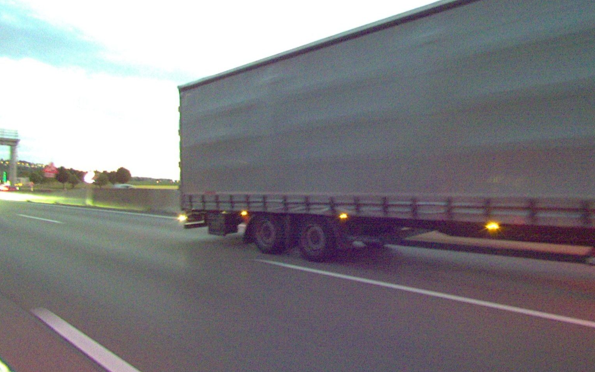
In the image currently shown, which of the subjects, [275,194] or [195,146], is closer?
[275,194]

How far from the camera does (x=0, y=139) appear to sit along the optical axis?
44000 millimetres

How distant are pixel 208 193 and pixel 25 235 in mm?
6454

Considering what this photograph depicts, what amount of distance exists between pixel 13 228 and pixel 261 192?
1088cm

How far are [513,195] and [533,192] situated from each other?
230 millimetres

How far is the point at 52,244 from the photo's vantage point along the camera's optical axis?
31.9ft

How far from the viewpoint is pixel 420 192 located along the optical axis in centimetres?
569

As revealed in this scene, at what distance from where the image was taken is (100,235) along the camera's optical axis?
1166 centimetres

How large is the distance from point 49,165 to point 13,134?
11610mm

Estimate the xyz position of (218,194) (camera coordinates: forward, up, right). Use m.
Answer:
(9.07, -0.18, -1.80)

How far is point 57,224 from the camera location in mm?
15001

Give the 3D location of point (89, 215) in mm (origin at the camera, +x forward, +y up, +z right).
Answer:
(19282, -1375, -10032)

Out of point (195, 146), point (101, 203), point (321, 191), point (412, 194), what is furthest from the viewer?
point (101, 203)

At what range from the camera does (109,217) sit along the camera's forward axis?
18216mm

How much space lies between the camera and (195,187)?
31.7ft

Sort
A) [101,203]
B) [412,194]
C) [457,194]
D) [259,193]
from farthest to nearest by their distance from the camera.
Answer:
[101,203], [259,193], [412,194], [457,194]

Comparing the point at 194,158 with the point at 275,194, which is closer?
the point at 275,194

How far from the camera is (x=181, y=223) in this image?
1061 cm

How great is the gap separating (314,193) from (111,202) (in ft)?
64.5

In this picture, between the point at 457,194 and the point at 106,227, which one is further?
the point at 106,227

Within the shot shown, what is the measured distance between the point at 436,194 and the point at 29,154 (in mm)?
41168

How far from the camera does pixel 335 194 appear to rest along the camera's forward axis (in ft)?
22.1

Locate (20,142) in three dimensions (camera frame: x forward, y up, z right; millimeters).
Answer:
(45295, 4828, -31353)
